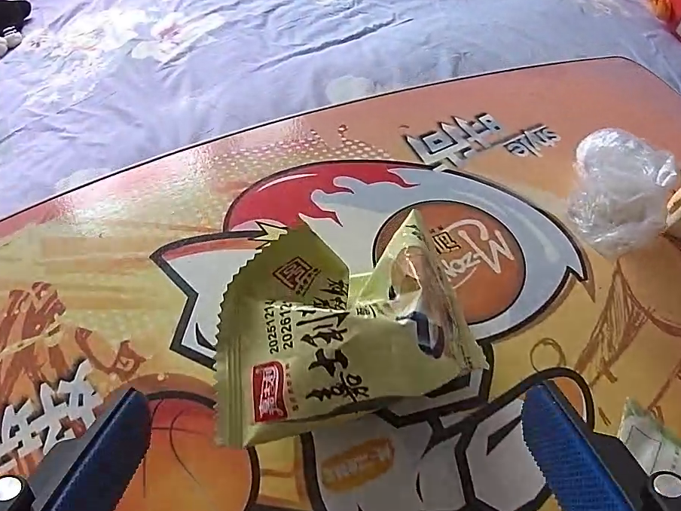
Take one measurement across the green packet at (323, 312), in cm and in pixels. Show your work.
Real size: about 5.6 cm
Opposite edges: (296, 228), (356, 415)
Apparent size = sqrt((356 - 296)^2 + (415 - 228)^2) = 196 px
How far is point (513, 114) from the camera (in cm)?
24.6
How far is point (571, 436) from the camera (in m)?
0.08
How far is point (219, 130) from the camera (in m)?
0.60
